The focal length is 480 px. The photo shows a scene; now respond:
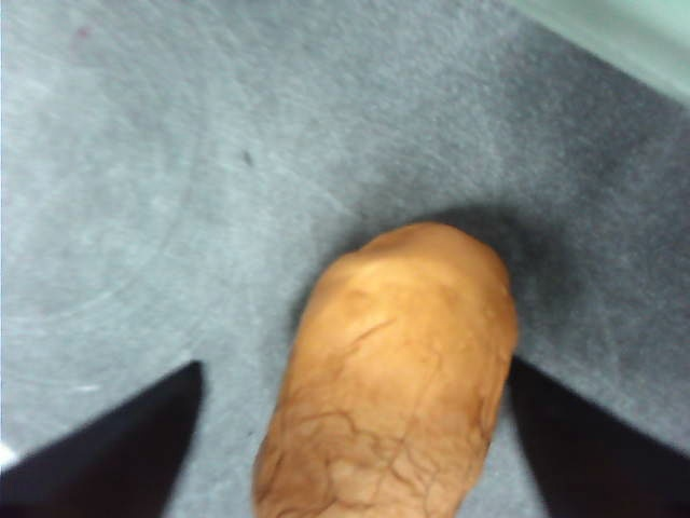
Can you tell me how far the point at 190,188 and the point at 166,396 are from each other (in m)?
0.075

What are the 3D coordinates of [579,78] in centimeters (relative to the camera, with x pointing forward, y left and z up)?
(12.6, -5.8, 4.6)

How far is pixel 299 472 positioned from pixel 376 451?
0.71 inches

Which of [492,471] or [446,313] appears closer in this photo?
[446,313]

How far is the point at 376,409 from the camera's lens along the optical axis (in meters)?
0.099

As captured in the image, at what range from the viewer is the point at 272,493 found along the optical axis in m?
0.108

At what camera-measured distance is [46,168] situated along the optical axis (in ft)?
0.541

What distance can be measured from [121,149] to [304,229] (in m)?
0.066

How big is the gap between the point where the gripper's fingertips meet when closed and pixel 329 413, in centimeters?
2.3

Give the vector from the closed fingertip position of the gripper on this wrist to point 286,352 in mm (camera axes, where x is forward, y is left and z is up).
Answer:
(31, 22, 0)

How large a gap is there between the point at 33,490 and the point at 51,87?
13.8cm

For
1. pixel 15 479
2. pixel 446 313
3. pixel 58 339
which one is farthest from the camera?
pixel 58 339

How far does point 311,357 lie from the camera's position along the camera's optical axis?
0.102 meters

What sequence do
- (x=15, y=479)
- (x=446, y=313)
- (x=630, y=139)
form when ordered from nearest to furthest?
(x=15, y=479), (x=446, y=313), (x=630, y=139)

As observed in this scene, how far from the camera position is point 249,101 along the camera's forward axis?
14.6 cm

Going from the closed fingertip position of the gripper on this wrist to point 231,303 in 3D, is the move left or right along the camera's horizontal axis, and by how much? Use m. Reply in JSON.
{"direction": "left", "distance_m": 0.040}

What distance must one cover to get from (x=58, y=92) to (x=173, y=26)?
0.152ft

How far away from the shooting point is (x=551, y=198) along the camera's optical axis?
131 mm

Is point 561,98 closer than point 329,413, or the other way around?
point 329,413

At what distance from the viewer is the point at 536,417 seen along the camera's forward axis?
100mm

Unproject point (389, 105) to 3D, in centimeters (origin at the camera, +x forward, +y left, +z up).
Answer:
(13.7, -1.0, 4.3)

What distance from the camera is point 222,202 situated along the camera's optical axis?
5.99 inches

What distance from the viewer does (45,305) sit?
6.78 inches

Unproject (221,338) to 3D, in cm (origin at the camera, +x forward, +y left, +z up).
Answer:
(15.8, 4.3, -2.6)

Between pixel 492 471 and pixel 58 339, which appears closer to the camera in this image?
pixel 492 471

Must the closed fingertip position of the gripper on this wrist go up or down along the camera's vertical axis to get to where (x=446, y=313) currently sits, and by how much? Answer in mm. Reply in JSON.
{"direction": "up", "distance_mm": 18}
